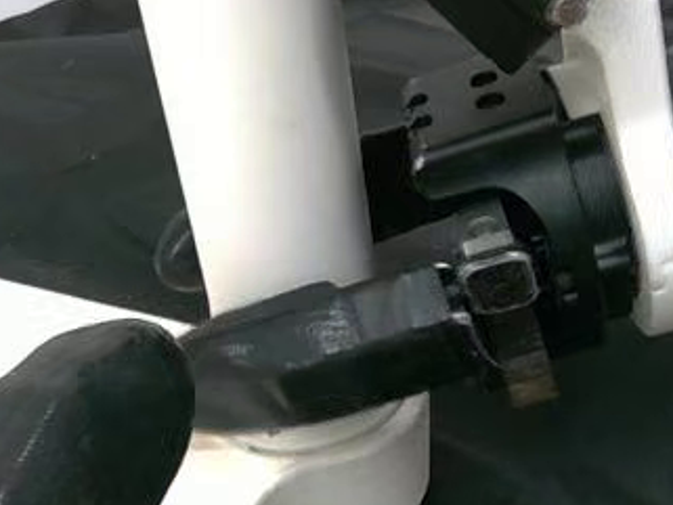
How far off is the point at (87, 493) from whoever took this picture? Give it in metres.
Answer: About 0.067 meters.
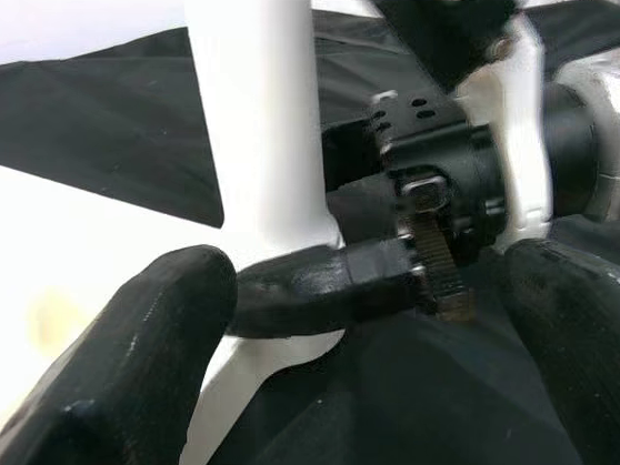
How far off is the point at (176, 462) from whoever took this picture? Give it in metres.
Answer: About 0.068 meters.
